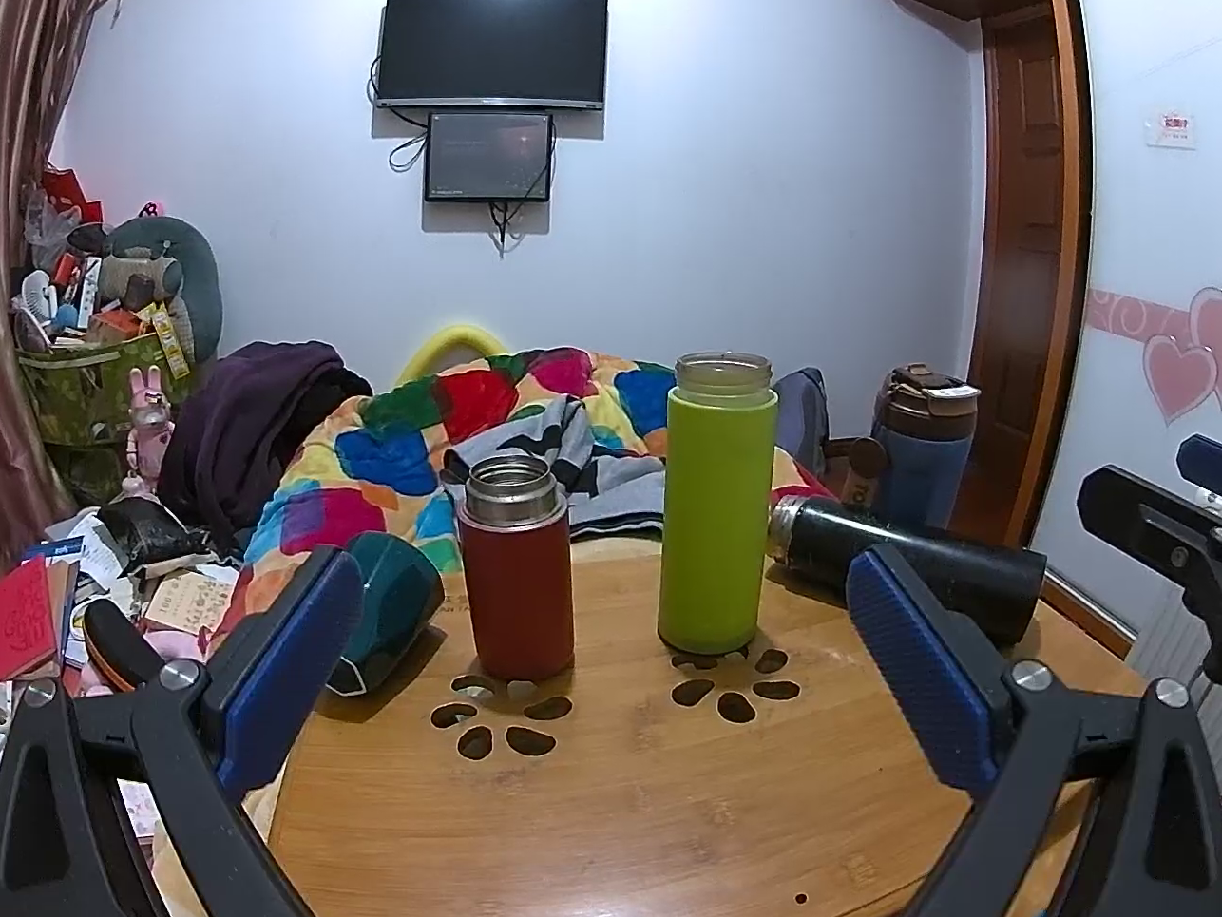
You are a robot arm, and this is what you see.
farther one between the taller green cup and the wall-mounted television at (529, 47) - The wall-mounted television
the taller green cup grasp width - 6 cm
